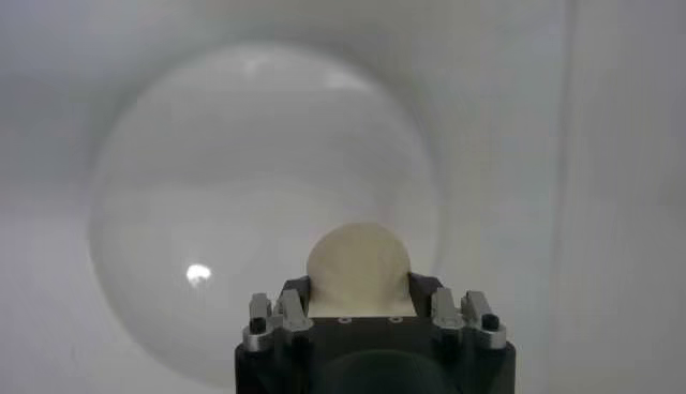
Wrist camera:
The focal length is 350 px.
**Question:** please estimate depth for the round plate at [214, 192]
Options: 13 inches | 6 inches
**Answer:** 13 inches

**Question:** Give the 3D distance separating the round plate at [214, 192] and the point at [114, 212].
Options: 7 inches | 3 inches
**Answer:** 3 inches

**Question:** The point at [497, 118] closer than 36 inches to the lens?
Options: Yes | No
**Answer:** Yes

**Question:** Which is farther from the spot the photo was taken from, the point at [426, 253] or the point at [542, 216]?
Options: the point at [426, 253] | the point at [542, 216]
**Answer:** the point at [542, 216]

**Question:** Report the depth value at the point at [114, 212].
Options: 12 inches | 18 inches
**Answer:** 12 inches

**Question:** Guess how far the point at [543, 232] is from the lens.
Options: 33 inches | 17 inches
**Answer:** 17 inches

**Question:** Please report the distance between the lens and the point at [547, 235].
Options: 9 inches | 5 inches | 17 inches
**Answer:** 17 inches

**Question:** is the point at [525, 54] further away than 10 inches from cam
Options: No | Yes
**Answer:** Yes

